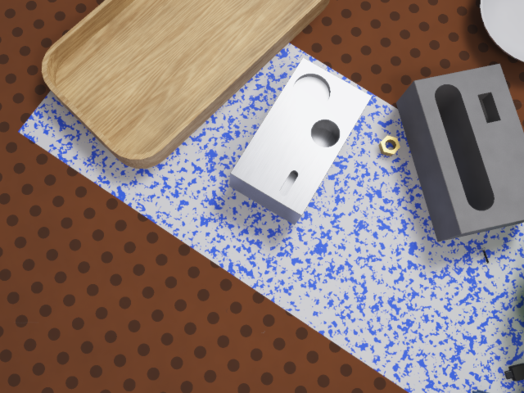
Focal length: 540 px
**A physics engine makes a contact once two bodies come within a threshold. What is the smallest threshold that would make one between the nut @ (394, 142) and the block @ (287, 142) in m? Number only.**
0.035

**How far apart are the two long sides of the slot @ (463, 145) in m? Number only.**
0.028

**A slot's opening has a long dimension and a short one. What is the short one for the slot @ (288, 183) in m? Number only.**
0.009

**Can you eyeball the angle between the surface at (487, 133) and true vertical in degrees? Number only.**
90

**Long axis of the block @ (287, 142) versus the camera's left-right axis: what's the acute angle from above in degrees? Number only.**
59

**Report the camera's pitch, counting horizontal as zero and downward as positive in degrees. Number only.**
77

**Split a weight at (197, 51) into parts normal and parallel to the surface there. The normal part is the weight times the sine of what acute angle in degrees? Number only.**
90

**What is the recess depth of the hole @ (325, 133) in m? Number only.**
0.027

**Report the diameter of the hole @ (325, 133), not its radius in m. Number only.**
0.030

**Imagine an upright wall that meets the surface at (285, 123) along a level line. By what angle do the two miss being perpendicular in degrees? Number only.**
0

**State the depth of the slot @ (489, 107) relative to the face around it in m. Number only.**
0.021

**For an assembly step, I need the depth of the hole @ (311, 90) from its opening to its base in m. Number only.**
0.008

